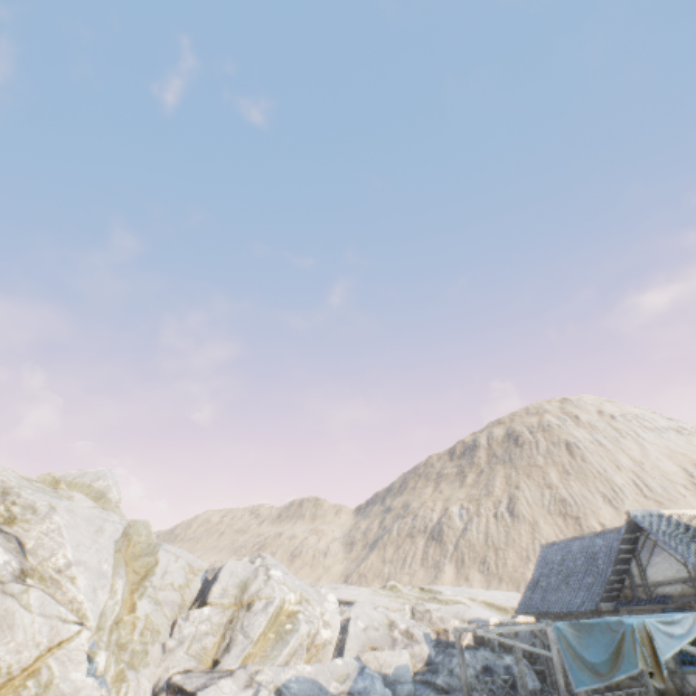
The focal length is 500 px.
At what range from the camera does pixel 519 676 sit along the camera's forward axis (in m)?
20.5

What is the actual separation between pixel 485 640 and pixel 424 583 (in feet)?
174

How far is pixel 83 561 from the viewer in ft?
66.6

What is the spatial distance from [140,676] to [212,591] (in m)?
5.53

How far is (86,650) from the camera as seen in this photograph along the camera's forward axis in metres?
17.4

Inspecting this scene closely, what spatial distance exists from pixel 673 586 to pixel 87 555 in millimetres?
22899

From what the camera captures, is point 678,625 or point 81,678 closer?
point 678,625

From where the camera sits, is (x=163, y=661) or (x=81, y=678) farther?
(x=163, y=661)

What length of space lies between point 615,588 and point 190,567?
20867 mm

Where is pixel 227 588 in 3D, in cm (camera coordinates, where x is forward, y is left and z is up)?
(2380, 608, -1227)

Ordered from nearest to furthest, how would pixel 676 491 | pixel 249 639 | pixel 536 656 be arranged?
pixel 249 639 → pixel 536 656 → pixel 676 491

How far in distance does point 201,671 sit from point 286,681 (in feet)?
11.7

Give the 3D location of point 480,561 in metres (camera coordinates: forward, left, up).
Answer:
(73.99, -20.55, -33.60)

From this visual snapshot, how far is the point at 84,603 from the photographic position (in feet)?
60.9

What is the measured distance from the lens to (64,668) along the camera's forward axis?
16.4m

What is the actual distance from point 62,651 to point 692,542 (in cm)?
2229

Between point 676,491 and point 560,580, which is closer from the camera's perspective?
point 560,580

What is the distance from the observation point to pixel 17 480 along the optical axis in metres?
22.8

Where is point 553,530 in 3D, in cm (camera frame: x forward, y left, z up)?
(7497, -3198, -2894)

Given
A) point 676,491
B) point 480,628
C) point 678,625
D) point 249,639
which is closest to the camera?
point 678,625

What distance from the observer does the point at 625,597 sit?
1741 cm

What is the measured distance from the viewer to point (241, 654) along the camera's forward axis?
63.8 ft

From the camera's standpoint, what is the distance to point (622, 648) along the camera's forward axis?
13.2 meters
